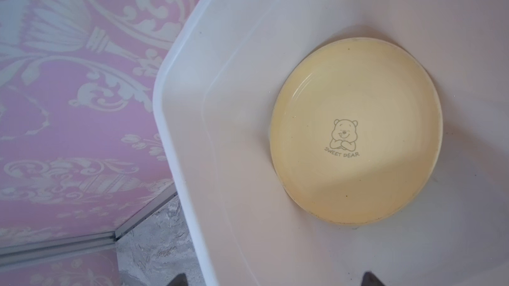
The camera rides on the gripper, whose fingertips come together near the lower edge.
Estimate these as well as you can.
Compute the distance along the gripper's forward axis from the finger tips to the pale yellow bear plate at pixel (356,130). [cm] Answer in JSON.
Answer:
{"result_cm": 17.9}
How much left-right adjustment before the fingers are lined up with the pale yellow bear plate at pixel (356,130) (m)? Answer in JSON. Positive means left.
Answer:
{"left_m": -0.102}
